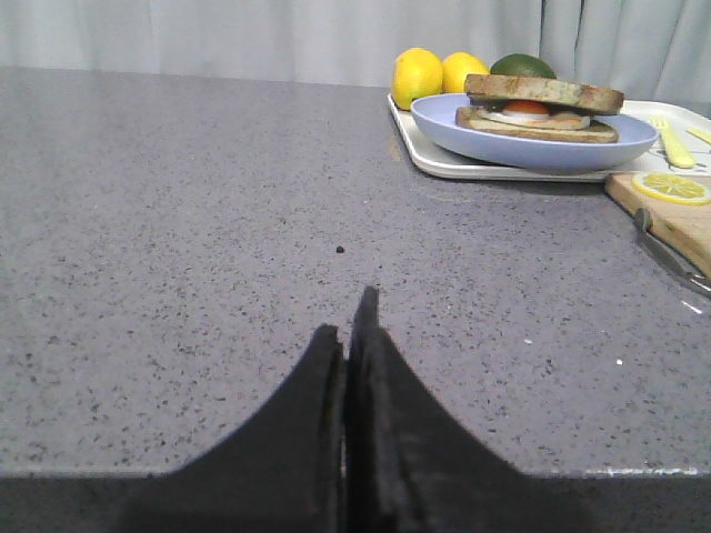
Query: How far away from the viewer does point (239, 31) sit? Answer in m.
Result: About 0.721 meters
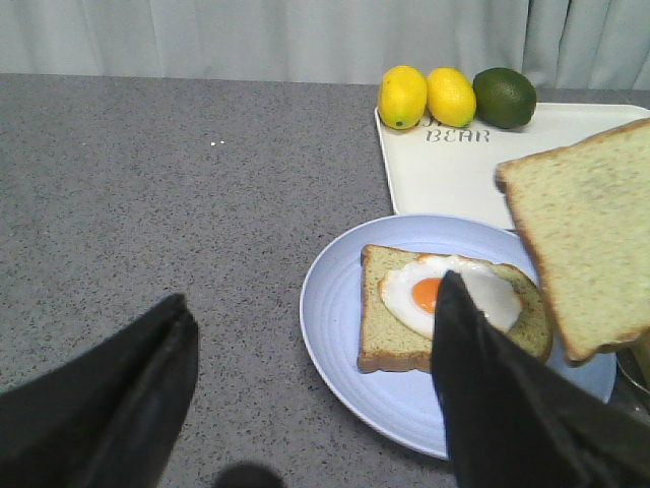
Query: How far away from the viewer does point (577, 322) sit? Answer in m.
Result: About 0.250 meters
